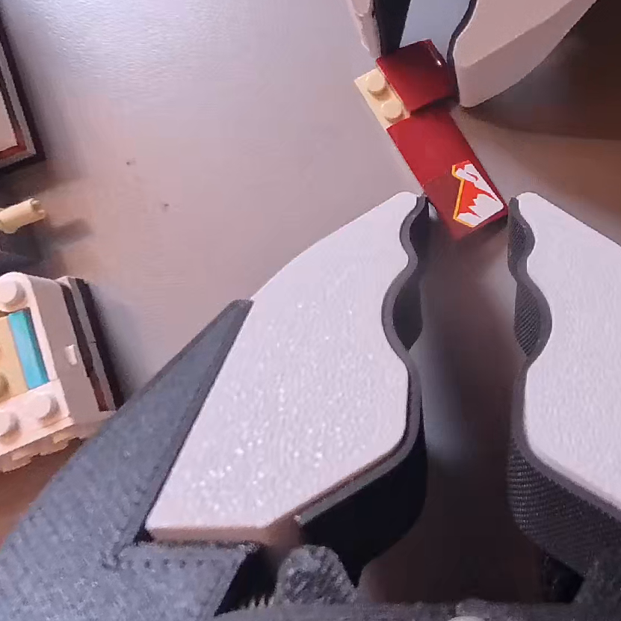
- How far apart, point to point, are point (590,381) and point (374,548) (cm)?
- around 3.5 centimeters
- depth of point (339,450)
I need it in cm.
- around 7.5 centimeters
- Depth reading at point (315,314) (cm)?
- around 9.6 centimeters
- Tell me the distance between point (521,285) and point (315,314). I need it in cm.
- around 3.4 centimeters
